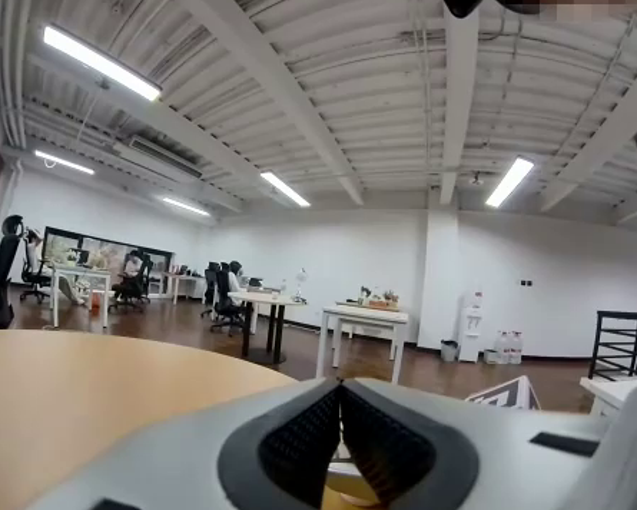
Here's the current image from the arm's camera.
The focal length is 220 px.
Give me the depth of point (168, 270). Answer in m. About 4.36 m.
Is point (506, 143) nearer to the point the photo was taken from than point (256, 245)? Yes.
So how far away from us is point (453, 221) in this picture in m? About 3.35 m.
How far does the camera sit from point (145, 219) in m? About 3.94 m.
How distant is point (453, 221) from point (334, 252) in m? About 2.22 m.
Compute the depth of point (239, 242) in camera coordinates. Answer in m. About 4.78 m.
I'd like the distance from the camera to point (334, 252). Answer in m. About 4.09 m.
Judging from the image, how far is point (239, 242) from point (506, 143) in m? About 5.04 m.
